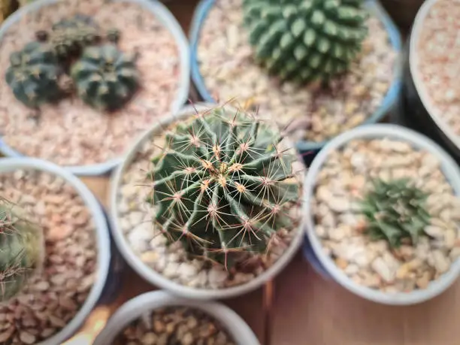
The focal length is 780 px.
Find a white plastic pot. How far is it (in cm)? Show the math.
Location: (157, 275)
Edges: (125, 155), (234, 296)
Apparent span = sqrt((234 - 125)^2 + (296 - 155)^2) = 178 px
Real span ≈ 7.7 cm
Depth = focal length * real span / apparent span = 780 * 7.7 / 178 = 33.7 cm
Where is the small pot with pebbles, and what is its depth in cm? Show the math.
Location: (208, 202)
Edges: (134, 268), (282, 136)
Apparent span = sqrt((282 - 134)^2 + (268 - 136)^2) = 198 px
Real span ≈ 7.8 cm
Depth = focal length * real span / apparent span = 780 * 7.8 / 198 = 30.7 cm
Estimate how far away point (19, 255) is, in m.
0.31
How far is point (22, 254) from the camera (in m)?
0.32
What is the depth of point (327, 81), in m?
0.37
